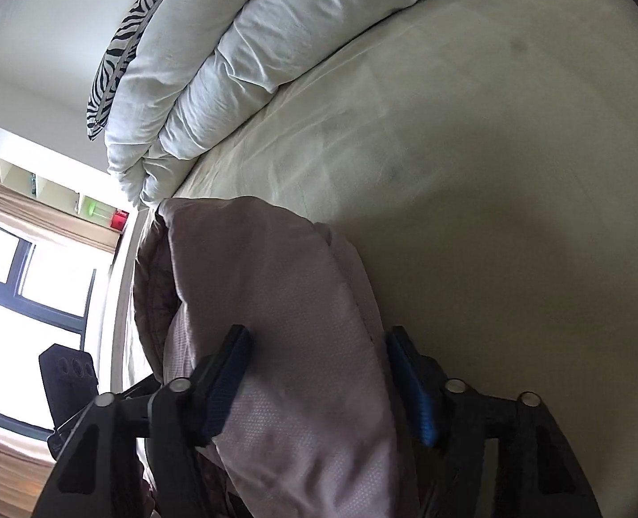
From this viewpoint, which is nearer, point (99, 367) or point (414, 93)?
point (414, 93)

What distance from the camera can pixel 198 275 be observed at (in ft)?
0.37

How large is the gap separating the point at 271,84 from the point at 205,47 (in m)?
0.12

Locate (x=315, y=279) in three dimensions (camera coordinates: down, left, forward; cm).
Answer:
(0.9, 0.1, 12.0)

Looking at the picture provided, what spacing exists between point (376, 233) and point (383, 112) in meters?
0.10

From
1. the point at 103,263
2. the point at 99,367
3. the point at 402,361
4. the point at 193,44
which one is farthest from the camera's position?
the point at 103,263

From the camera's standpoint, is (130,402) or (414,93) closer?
(130,402)

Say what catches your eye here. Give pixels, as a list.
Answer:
- zebra-striped pillow (114, 52)

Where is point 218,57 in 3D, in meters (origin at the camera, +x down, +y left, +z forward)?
(-0.270, 0.134, 0.275)

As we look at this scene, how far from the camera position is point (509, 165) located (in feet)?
0.38

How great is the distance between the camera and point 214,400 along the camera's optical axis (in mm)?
74

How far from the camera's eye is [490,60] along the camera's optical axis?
13.0cm

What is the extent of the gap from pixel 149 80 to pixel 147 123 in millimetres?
90

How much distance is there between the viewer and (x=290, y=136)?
27.2 centimetres

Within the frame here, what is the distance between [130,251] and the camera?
1171 millimetres

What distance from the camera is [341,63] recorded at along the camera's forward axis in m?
0.26

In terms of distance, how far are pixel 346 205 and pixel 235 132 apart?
30.5cm

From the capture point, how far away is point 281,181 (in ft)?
0.83
